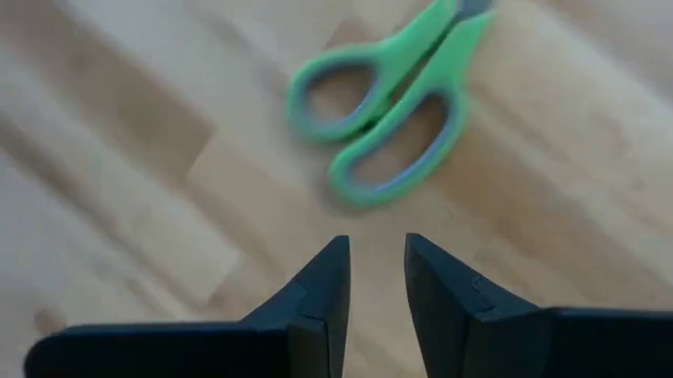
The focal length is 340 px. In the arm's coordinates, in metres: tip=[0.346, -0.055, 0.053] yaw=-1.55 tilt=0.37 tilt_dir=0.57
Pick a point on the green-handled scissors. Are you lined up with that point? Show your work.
Green-handled scissors: at (403, 57)
Where the gripper would land: (389, 222)
Offset right in the image ~ 0.006 m
Offset up in the image ~ 0.076 m
Image right, in the arm's axes = (cos(yaw), sin(yaw)) = (cos(-1.55), sin(-1.55)) = (0.021, -1.000)
Image up, in the arm's axes = (-sin(yaw), cos(yaw)) = (1.000, 0.021)
Move = offset right * image right + offset up * image up = 0.006 * (0.021, -1.000) + 0.076 * (1.000, 0.021) = (0.076, -0.004) m
New position = tip + move = (0.346, -0.055) + (0.076, -0.004) = (0.422, -0.059) m
Length of the move = sqrt(0.076**2 + (-0.004)**2) = 0.076 m
Lined up (within 0.02 m)? 0.076 >= 0.02, so no
